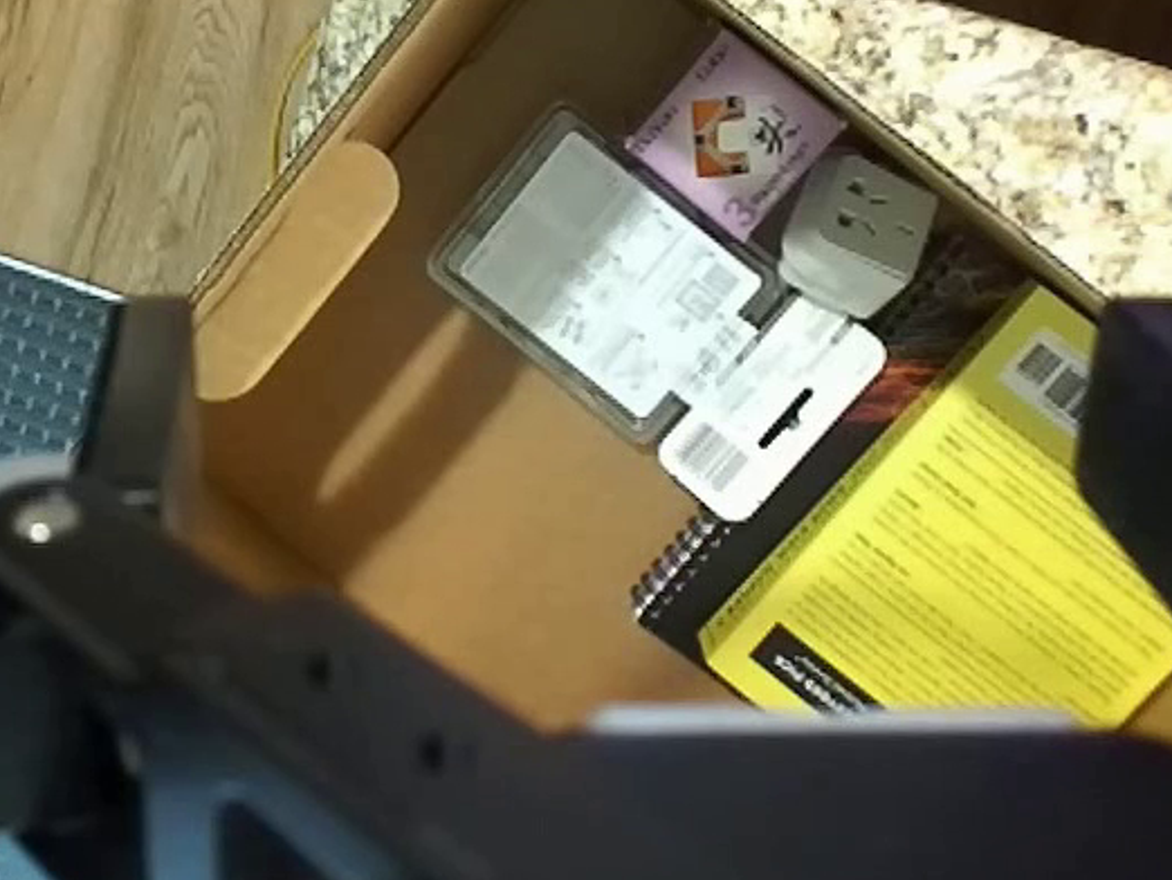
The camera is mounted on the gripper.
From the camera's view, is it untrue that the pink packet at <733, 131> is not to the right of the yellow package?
No.

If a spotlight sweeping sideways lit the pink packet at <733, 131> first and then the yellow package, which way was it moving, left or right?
Right.

